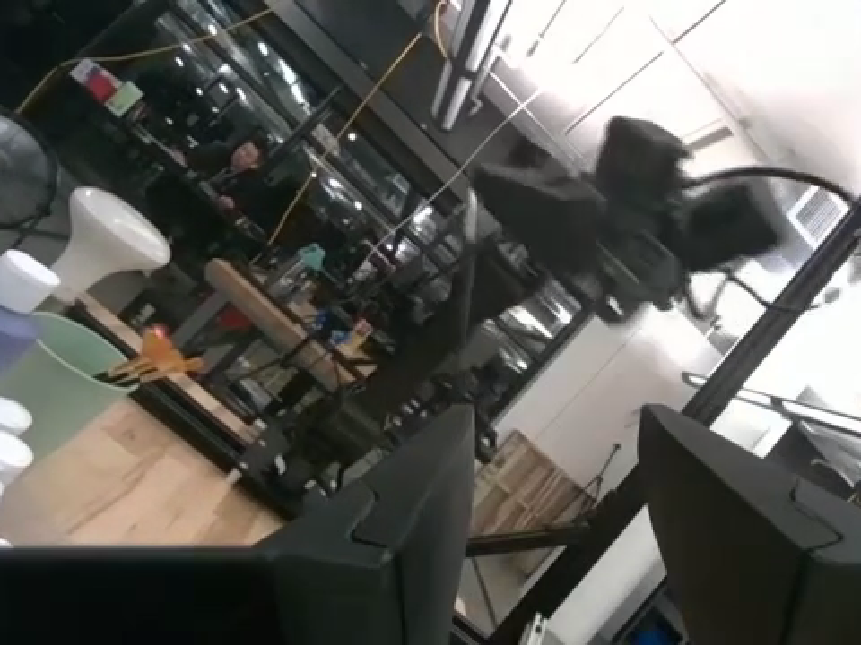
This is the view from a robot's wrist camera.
Prompt: Should you shift left or right to be lined up with the cap seen at (17, 283)?
A: left
B: right
Response: A

Prompt: what's the forward distance to the cap seen at (17, 283) from the fingertips along the tool axis
A: 4.1 in
B: 13.3 in
C: 7.4 in
D: 2.3 in
Response: C

